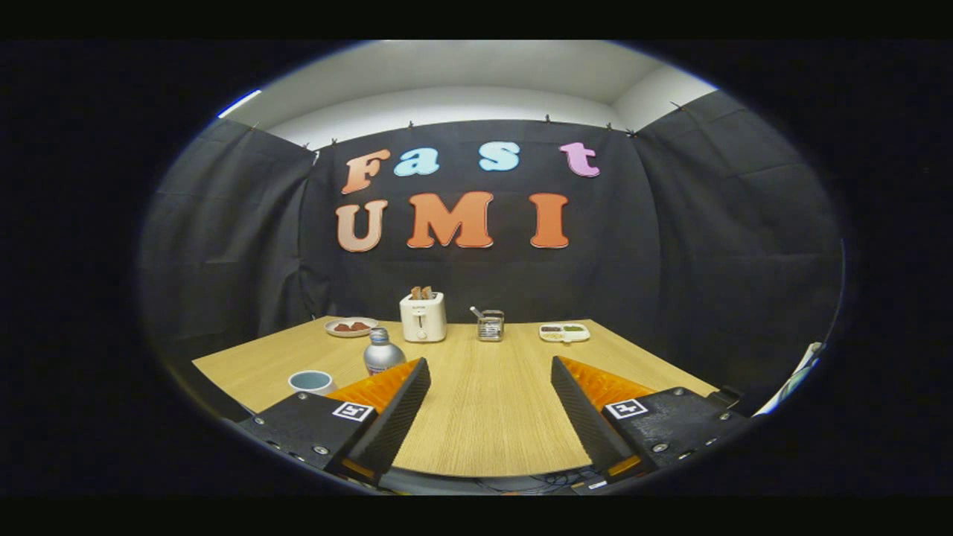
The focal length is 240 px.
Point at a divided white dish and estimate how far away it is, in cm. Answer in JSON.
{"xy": [564, 332], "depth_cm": 74.1}
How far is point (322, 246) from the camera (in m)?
1.049
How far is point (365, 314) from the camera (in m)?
1.036
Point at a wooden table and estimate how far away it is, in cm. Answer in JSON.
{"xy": [484, 417], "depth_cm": 34.2}
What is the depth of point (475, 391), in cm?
43.7
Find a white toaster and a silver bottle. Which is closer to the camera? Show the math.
White toaster: at (423, 316), depth: about 75.7 cm
Silver bottle: at (383, 352), depth: about 38.3 cm
Comparison: 38.3 < 75.7
Closer to the camera: silver bottle
